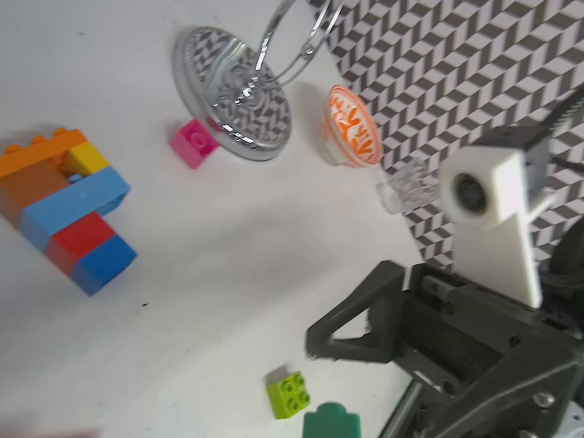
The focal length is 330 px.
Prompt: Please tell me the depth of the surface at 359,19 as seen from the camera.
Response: 0.70 metres.

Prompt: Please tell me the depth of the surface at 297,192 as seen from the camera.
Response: 0.45 metres.

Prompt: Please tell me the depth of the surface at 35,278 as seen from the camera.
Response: 0.23 metres.

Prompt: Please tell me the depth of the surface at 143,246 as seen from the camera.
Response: 0.28 metres.

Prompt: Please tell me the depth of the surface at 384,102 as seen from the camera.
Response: 0.70 metres.

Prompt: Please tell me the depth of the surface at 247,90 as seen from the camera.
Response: 0.42 metres.

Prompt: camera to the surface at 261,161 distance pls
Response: 0.43 metres.

